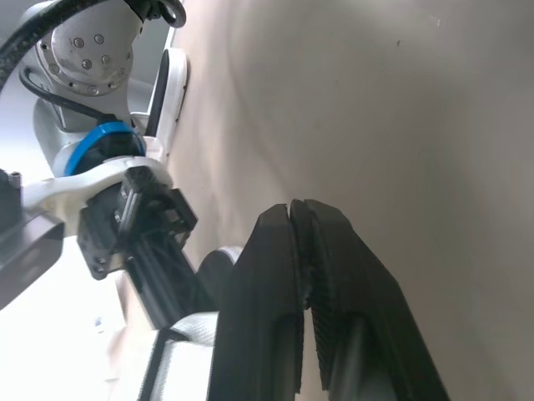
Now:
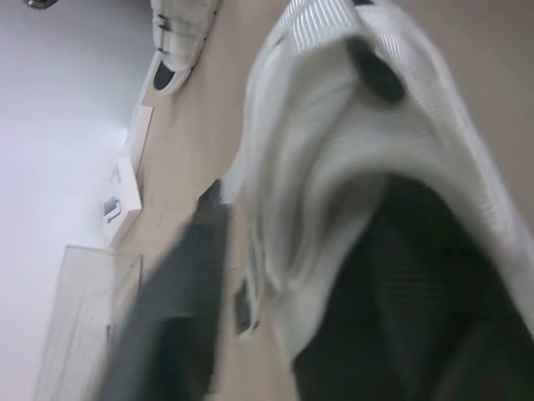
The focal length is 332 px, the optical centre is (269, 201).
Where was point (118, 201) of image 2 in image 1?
[101, 316]
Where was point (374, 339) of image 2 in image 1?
on the gripper
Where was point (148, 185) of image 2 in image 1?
[126, 301]
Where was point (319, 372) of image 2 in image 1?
on the gripper
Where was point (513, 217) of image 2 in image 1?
out of view
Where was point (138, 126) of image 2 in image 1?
hidden
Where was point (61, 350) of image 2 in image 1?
out of view
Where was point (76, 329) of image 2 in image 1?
out of view
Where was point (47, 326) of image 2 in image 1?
out of view
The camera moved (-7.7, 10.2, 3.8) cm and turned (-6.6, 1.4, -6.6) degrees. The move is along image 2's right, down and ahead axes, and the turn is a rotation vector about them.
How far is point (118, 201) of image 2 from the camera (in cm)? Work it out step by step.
Match in image 1: (101, 316)
Lens distortion: small
With the camera's turn undone = (101, 316) rotated by (6.6, -1.4, 6.6) degrees = (86, 256)
Shift in y = 256 − 201 = 55 px
Pixels from centre = 256 − 201 = 55 px
Depth = (focal length × move down − pixels from centre × move ahead) / shift = (332 × 10.2 − 55 × 3.8) / 55 = (3386.4 − 209) / 55 = 3177.4 / 55 = 57.8 cm
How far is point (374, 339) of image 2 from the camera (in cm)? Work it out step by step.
Match in image 1: it moves with the camera, so can't triangulate
Depth by eye ≈ 7.0 cm
